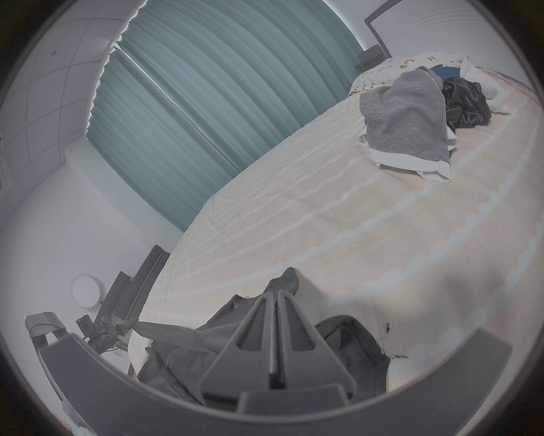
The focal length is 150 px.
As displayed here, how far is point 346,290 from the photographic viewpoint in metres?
0.139

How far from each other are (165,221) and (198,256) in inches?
88.72

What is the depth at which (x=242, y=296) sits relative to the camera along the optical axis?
0.772 ft

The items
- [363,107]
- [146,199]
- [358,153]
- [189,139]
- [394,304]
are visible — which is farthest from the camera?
[146,199]

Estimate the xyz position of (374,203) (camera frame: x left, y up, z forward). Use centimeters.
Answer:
(-14.6, 2.0, 18.3)

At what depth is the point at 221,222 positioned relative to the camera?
0.599m

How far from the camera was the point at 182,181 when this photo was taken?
1726 mm

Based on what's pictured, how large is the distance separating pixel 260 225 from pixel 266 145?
4.094 feet

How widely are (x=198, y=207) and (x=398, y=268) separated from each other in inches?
88.05

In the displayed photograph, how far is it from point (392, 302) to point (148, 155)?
2.341 m

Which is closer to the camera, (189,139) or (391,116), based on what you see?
(391,116)

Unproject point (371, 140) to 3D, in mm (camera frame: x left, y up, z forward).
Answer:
(-181, 141, 218)

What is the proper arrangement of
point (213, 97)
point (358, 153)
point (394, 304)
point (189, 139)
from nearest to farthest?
point (394, 304) < point (358, 153) < point (213, 97) < point (189, 139)

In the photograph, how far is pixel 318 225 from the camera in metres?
0.232

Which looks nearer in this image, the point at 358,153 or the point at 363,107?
the point at 363,107

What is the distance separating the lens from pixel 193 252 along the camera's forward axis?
0.594 m

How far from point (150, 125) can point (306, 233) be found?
2095 mm

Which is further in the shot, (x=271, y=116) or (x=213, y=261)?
(x=271, y=116)

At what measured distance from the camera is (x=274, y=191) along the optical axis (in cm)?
44.3

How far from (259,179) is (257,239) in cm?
39.0

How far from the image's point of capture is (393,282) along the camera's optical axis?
112 millimetres

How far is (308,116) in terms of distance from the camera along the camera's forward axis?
1153 millimetres

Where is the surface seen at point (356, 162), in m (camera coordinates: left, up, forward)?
(-0.174, 0.114, 0.270)
